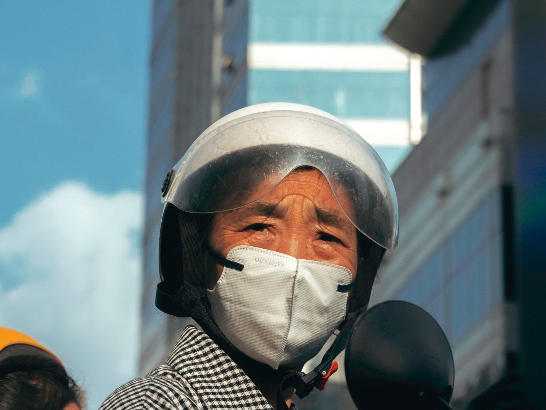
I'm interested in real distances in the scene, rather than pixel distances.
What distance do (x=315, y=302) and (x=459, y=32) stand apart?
35.2 m

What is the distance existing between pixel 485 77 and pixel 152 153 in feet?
126

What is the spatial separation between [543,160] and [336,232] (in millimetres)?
28125

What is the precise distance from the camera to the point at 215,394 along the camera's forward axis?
2.38 metres

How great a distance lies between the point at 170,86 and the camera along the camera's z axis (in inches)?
2721

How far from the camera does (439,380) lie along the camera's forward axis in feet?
7.23

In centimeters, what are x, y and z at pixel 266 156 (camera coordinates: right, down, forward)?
(-1, -9, 266)

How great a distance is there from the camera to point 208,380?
2417mm

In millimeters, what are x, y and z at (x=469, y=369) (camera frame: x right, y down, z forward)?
(4269, 3577, 31511)

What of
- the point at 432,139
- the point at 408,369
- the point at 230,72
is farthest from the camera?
the point at 230,72

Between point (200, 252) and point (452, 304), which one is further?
point (452, 304)

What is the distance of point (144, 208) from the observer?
73.7 m

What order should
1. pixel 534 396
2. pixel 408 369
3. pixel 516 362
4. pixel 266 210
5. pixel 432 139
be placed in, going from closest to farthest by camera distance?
pixel 408 369 → pixel 266 210 → pixel 534 396 → pixel 516 362 → pixel 432 139

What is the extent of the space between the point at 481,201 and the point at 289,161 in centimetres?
2990

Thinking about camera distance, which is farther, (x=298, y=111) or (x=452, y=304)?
(x=452, y=304)

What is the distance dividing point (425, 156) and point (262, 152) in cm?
3516

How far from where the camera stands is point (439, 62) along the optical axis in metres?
38.5

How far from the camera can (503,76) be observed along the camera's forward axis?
106 feet

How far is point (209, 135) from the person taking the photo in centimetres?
279

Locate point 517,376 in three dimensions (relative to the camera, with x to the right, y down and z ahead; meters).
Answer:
(0.61, 0.43, 3.63)

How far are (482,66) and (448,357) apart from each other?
32488 mm

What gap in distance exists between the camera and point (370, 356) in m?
2.19

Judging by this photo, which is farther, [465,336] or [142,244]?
[142,244]
